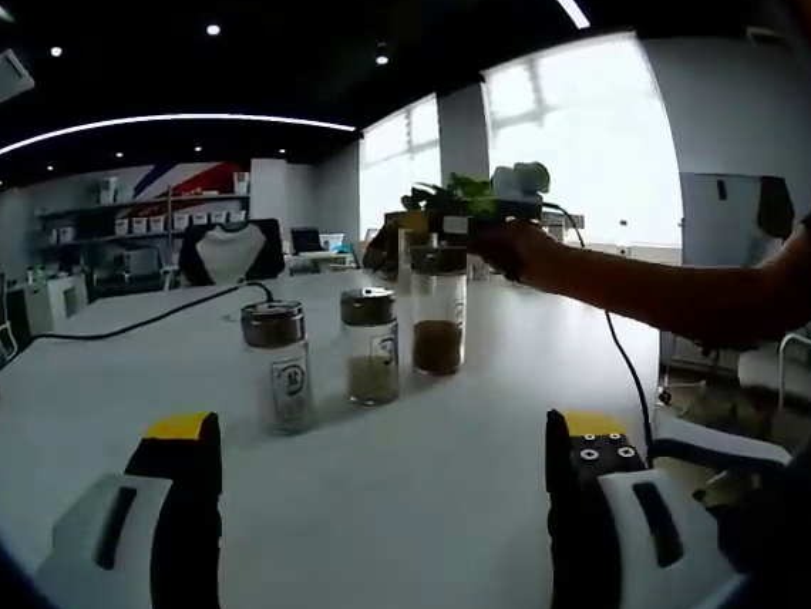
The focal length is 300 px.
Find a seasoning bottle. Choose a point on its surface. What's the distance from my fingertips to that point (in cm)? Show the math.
Where the fingertips would meet: at (379, 400), depth ≈ 12.4 cm
Seasoning bottle: at (367, 308), depth ≈ 21.7 cm
Ahead = object depth - fingertip depth = 21.7 - 12.4 = 9.3 cm
Right of the fingertips ≈ -1.0 cm
Down from the fingertips ≈ -3.4 cm
Total distance = √(ahead² + right² + down²) = √(9.3² + (-1.0)² + (-3.4)²) = 10.0 cm
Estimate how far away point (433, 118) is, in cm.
303.3
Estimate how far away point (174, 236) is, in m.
3.81
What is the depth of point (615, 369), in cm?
23.7
